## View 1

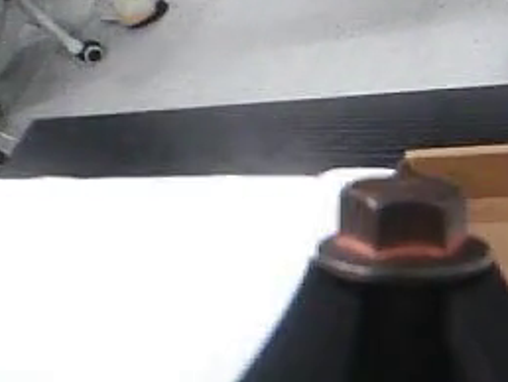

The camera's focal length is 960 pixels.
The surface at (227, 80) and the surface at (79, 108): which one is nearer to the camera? the surface at (227, 80)
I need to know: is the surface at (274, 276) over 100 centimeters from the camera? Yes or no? no
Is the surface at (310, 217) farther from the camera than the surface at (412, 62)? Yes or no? no
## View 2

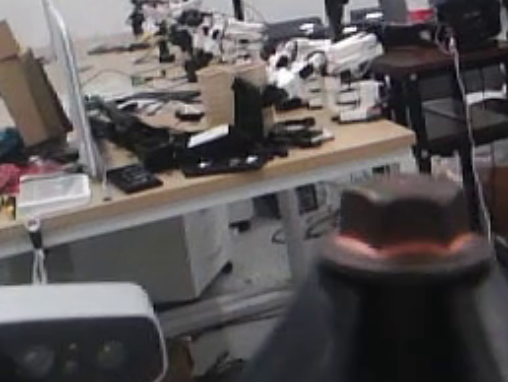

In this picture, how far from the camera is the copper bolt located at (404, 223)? 11 centimeters
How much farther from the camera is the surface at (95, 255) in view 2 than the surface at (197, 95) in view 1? 89 centimeters
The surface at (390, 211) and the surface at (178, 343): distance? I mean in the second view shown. 229 centimeters
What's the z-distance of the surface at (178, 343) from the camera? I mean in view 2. 236 centimeters
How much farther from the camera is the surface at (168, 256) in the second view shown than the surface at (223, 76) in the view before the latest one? 91 centimeters
